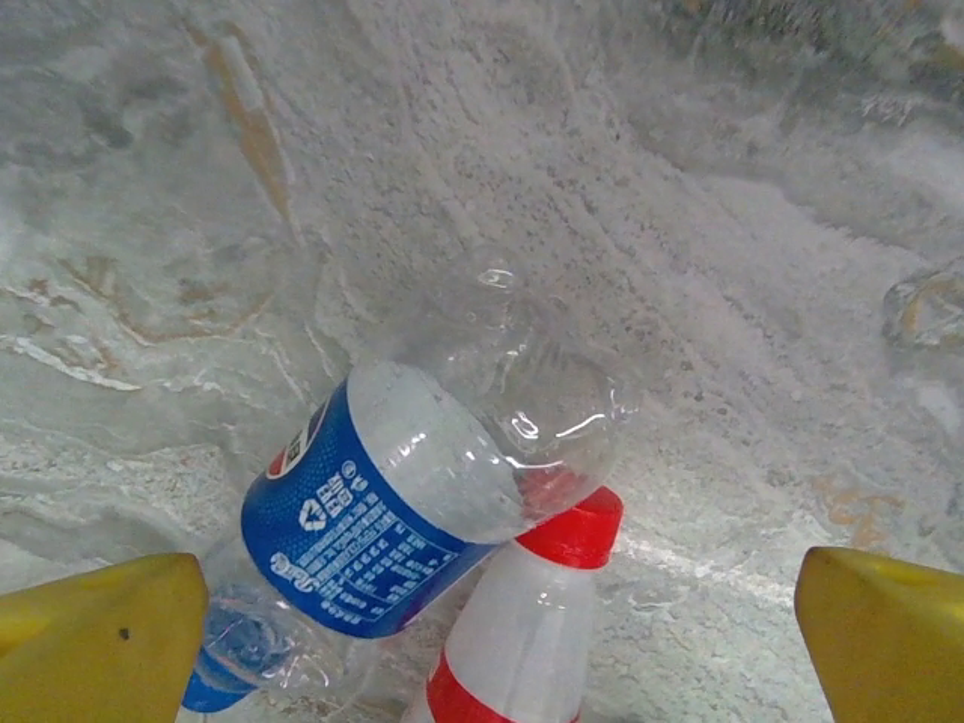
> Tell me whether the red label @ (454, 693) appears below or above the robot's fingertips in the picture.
Below
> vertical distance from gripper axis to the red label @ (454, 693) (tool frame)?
Down 3.2 inches
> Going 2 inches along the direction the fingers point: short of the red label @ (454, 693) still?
Nope
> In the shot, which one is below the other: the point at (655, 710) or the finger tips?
The point at (655, 710)
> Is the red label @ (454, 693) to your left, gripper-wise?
Yep
